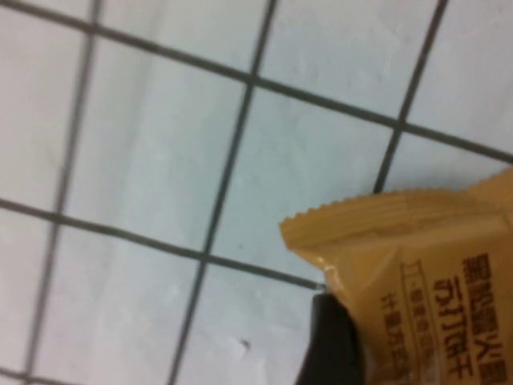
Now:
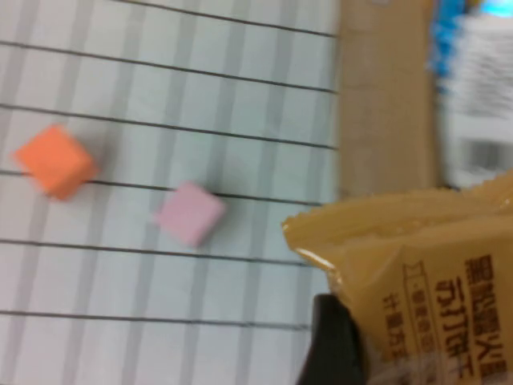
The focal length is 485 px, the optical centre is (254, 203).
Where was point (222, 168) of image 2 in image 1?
out of view
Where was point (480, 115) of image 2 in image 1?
out of view
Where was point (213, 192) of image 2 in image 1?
out of view
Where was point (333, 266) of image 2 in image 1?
moved
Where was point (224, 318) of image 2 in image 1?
[461, 127]
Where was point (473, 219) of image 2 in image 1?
moved
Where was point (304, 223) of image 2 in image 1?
moved
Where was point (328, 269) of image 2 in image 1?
moved
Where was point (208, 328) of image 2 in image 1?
[414, 143]
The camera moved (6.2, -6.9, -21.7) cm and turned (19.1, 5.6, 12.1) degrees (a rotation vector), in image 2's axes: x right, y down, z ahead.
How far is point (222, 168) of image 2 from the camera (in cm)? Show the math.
In image 1: out of view, so can't triangulate
Depth by eye ≈ 36.8 cm
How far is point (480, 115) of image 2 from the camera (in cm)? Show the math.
In image 1: out of view, so can't triangulate
Depth by eye ≈ 24.6 cm
